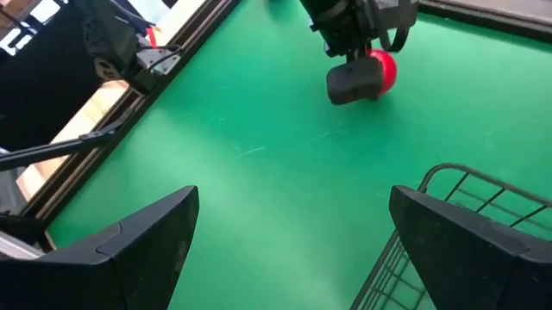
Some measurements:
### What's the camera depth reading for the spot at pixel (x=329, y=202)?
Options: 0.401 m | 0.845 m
0.401 m

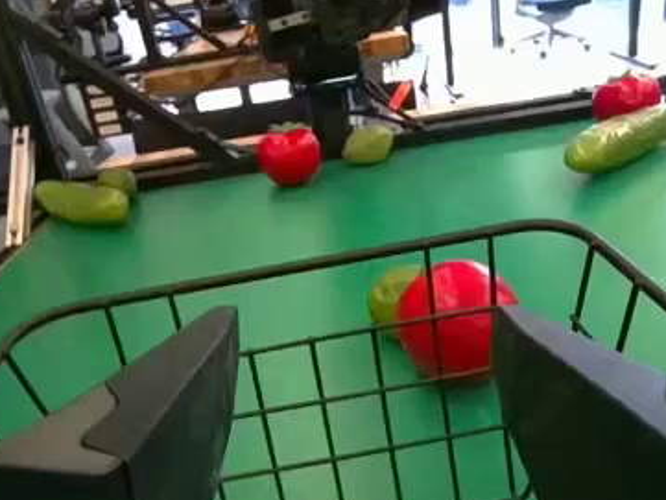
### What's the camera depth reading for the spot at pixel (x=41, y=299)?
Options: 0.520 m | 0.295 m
0.520 m

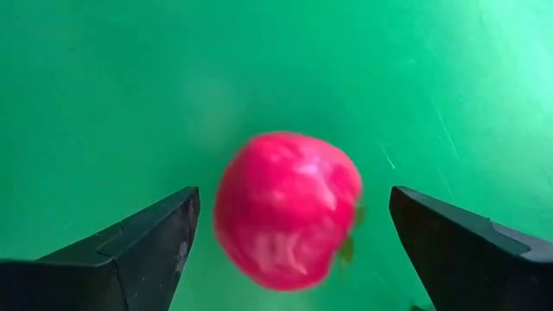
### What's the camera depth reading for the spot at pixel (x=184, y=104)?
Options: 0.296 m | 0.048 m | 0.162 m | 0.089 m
0.162 m

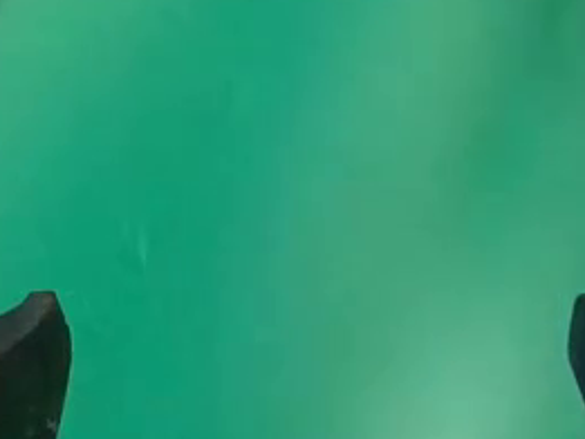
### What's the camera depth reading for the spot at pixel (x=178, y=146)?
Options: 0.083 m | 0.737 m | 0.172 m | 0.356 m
0.356 m

